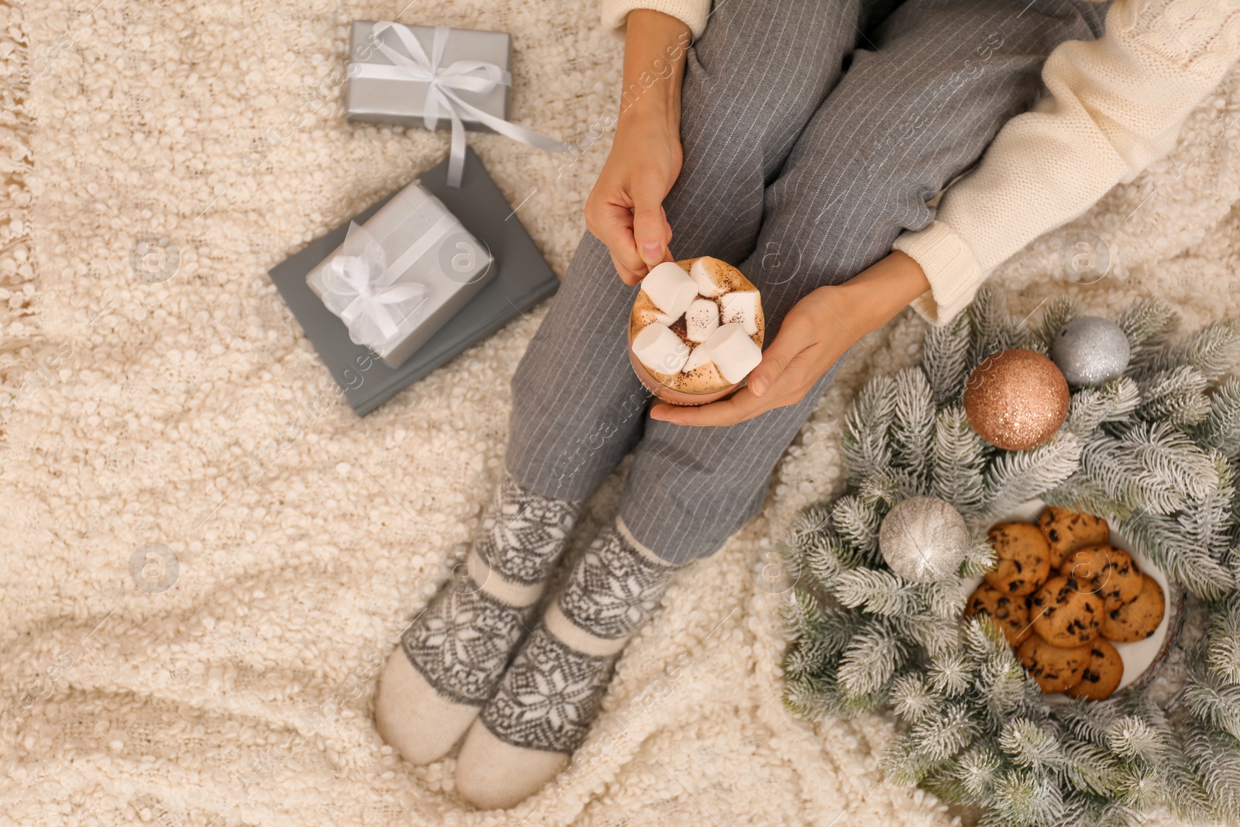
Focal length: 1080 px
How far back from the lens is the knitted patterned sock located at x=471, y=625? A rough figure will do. 1.09 m
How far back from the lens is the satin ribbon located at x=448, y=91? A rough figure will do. 1.15 m
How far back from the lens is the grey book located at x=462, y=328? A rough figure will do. 1.14 m
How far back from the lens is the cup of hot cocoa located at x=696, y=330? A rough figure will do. 0.79 m
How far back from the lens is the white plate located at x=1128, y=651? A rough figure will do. 1.03 m
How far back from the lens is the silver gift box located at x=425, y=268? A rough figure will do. 1.10 m
